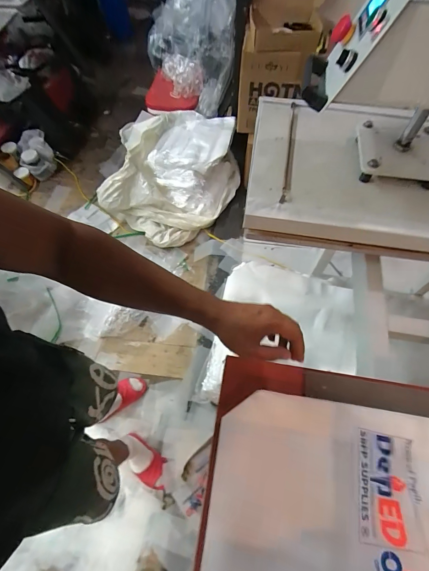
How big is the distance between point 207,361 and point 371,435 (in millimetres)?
612

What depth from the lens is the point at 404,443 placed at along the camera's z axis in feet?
1.446

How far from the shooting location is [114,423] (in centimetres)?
129.2

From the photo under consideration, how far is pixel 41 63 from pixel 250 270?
7.382 feet

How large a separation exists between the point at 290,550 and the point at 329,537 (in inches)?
2.11

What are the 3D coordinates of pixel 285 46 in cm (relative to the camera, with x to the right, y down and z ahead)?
(29.6, -99.6, 126.3)

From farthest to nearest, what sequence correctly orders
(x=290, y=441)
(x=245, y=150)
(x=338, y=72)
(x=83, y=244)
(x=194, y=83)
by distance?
(x=194, y=83) > (x=245, y=150) > (x=338, y=72) > (x=290, y=441) > (x=83, y=244)

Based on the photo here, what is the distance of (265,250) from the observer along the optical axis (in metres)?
1.697

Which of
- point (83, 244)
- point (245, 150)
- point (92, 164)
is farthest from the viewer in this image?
point (92, 164)

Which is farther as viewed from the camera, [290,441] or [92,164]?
[92,164]

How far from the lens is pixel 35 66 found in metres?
2.089

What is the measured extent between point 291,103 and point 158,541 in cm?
147.8

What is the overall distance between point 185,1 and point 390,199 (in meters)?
2.209

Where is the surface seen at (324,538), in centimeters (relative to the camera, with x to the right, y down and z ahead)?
(14.0, 32.4, 37.8)

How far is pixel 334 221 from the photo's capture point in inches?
23.92

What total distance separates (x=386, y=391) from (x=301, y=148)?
58.1cm

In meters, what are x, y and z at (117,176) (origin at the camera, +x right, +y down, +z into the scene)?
(-0.515, -0.575, 1.566)

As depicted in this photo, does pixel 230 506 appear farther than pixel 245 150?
No

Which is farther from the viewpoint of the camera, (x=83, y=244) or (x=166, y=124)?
(x=166, y=124)

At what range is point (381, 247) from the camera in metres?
0.632

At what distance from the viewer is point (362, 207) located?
625mm

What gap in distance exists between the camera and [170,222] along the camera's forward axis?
1.728 metres

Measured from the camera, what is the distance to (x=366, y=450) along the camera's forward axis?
0.415 metres
